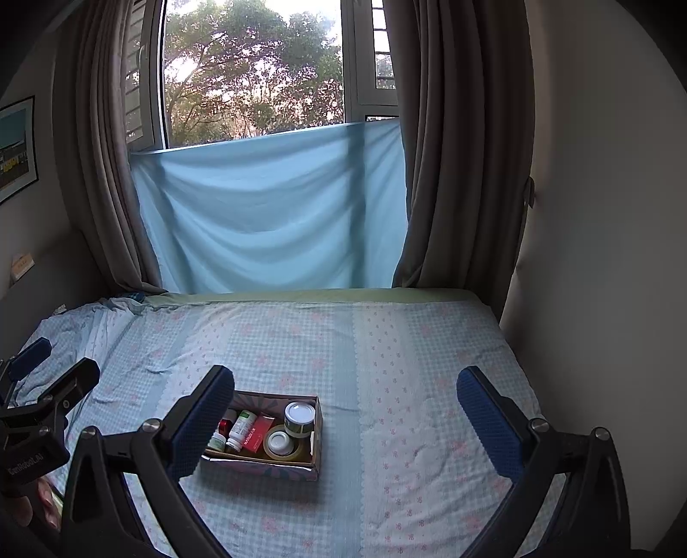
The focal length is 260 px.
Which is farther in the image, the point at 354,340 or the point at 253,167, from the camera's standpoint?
the point at 253,167

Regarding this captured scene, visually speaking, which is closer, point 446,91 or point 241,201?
point 446,91

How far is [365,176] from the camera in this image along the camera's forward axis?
93.7cm

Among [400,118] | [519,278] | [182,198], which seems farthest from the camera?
[182,198]

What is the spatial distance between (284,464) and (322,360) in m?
0.349

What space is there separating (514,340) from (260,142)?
1.244m

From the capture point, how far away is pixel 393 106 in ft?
2.544

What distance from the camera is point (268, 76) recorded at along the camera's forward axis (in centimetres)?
73.7

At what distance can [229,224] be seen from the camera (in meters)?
1.031

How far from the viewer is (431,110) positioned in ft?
1.958

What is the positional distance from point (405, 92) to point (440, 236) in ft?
1.647

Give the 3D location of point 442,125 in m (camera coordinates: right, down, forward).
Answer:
(0.295, -0.499, 0.625)

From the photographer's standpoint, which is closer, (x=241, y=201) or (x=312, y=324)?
(x=312, y=324)

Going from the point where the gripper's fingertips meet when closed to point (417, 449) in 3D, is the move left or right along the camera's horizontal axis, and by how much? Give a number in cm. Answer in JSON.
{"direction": "right", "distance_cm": 16.4}

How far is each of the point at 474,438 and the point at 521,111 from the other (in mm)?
968

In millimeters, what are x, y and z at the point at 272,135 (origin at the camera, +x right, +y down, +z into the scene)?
(-266, -595, 834)

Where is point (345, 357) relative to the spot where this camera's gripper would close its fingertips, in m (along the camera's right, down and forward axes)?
(0.006, 0.146, 0.599)

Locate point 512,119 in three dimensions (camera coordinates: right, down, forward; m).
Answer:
(0.553, -0.566, 0.579)

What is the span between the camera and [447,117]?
0.598 meters

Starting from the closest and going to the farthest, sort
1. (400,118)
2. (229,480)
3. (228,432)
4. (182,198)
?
(229,480)
(228,432)
(400,118)
(182,198)

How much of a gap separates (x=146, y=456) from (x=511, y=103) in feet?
3.362

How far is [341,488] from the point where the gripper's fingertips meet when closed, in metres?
0.477

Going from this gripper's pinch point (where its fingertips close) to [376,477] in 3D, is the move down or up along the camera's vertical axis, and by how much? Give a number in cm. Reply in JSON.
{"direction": "down", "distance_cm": 35.2}

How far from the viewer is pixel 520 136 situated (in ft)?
1.958

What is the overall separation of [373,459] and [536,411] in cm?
44.6

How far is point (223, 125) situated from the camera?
0.850m

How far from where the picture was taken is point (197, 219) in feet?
3.320
